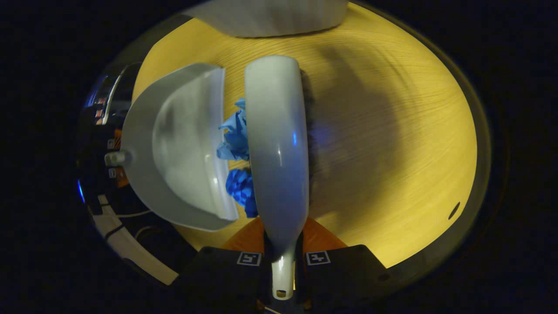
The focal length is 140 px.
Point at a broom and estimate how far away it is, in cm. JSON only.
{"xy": [277, 144], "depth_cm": 7.9}
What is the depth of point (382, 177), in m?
0.105
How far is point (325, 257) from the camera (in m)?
0.063
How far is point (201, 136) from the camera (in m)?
0.143
